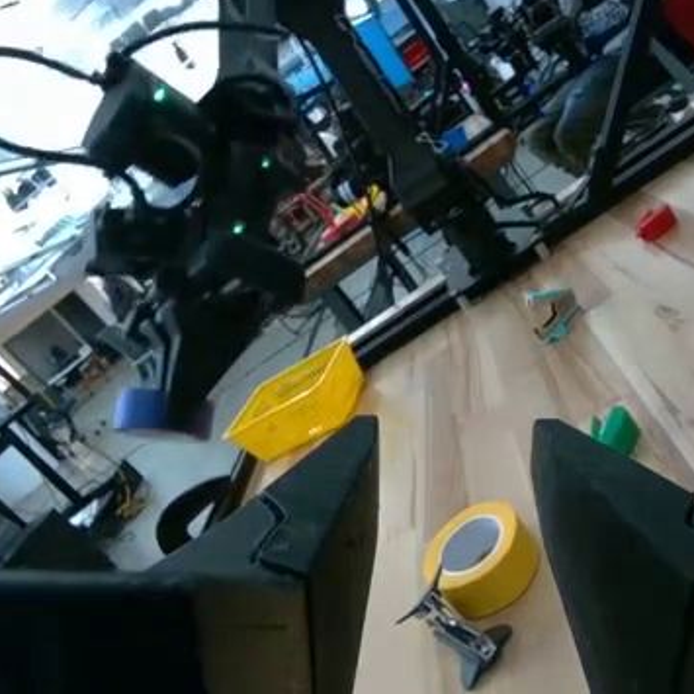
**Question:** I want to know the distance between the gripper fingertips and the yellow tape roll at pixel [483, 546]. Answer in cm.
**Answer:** 25.9

